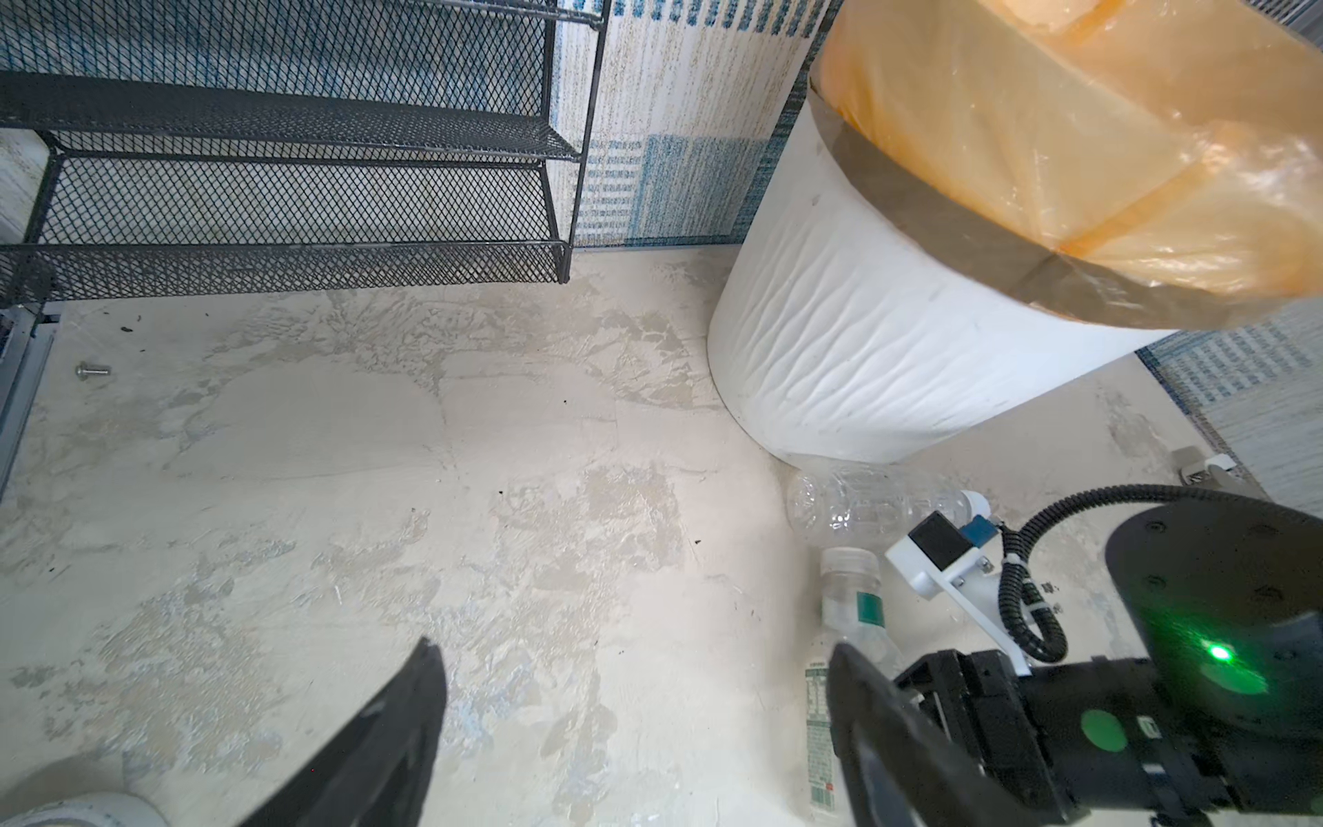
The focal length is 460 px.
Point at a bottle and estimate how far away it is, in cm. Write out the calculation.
Pixel: (852, 504)
Endpoints: (786, 501), (974, 516)
Size in pixels = sqrt((974 - 786)**2 + (516 - 501)**2) = 189 px
Physical size ~ 14.6 cm
Depth = focal length * physical size / size in pixels = 460 * 14.6 / 189 = 35.5 cm
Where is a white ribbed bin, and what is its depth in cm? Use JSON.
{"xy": [865, 351], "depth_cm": 27.9}
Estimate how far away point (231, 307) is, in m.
0.374
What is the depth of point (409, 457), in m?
0.348
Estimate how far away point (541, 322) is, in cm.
42.9
